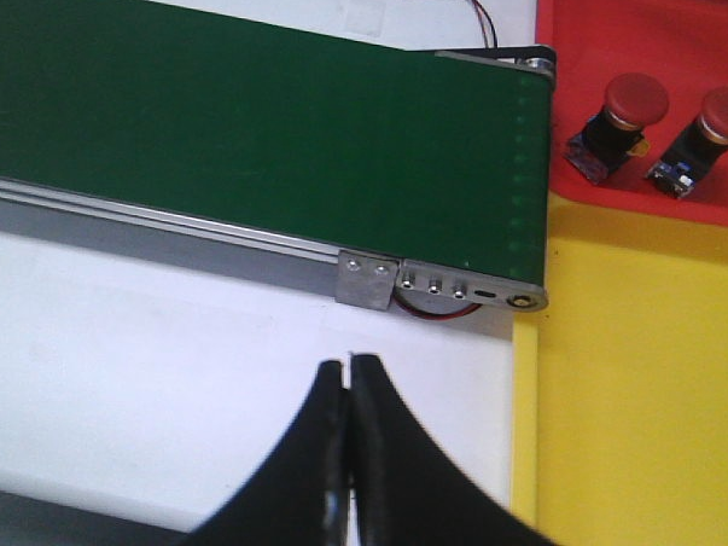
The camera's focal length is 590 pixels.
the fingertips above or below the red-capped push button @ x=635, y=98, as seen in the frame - below
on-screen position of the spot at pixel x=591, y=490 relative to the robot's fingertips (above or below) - below
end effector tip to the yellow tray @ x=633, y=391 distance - 30 centimetres
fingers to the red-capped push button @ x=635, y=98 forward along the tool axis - 27 centimetres
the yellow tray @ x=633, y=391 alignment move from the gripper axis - right 17 centimetres and down 14 centimetres
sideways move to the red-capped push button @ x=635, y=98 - right 17 centimetres
